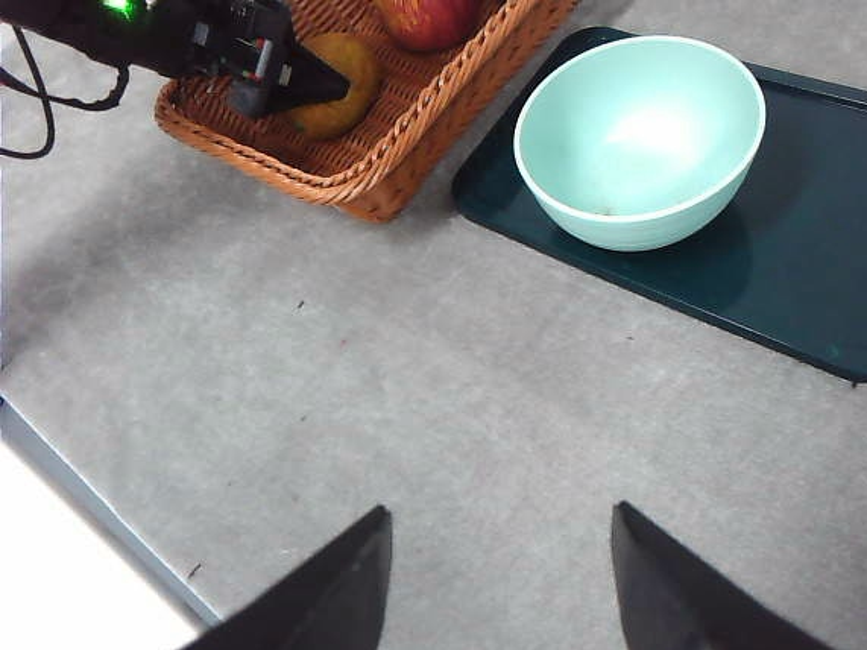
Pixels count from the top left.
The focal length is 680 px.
Input: how about the apple located at 422,26, up or down from the gripper's centerline in the gripper cam?
Output: Up.
Input: Under 13cm from my fingertips to the tray located at 831,265? Write 1 for yes and 0 for no.
Output: 0
Input: In tool terms, how much left/right and up/down until the tool tip points at the wicker basket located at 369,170? In cm, please.
Output: Left 7cm, up 4cm.
Input: How far ahead along the tool axis is the wicker basket from the TCP? In cm, please.
Output: ~27cm.
Input: How much more must the gripper move forward for its fingers to be level with the apple located at 422,26? In cm, please.
Output: ~38cm.
Input: How far do the fingertips need to slide left or right to match up with the apple located at 422,26? In cm, please.
Output: Left 5cm.
